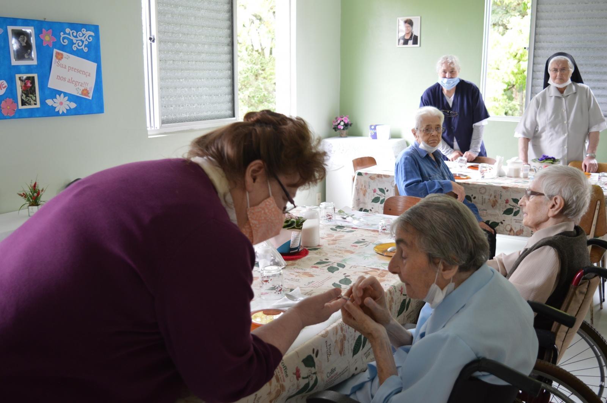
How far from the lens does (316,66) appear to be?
627 cm

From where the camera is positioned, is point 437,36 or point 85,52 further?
point 437,36

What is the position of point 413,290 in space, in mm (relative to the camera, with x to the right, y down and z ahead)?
(321, 260, 1620)

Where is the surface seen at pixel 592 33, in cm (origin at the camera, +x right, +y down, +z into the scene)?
(284, -166, 545)

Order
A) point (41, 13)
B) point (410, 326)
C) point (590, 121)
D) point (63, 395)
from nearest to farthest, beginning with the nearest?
point (63, 395) < point (410, 326) < point (41, 13) < point (590, 121)

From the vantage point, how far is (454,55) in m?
6.05

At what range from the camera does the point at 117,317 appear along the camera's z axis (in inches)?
37.9

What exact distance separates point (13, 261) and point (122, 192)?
225mm

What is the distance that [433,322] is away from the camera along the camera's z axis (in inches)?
62.3

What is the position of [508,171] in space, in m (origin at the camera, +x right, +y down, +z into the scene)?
(1.56, -0.23, 4.23)

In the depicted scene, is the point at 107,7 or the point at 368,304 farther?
the point at 107,7

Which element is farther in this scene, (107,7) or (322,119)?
(322,119)

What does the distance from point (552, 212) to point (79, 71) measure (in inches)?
115

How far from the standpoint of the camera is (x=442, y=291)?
1.57 meters

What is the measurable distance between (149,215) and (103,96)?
10.3ft

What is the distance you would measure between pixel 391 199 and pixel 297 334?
2.19 m

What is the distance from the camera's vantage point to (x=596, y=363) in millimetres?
2920

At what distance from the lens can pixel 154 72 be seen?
4.32 meters

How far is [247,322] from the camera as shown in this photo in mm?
1039

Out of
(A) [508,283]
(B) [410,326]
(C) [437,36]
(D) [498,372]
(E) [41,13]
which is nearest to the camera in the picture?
(D) [498,372]

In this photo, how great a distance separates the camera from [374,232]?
2.72 m

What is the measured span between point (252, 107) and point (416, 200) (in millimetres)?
3296

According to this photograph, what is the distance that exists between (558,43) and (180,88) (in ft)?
12.4
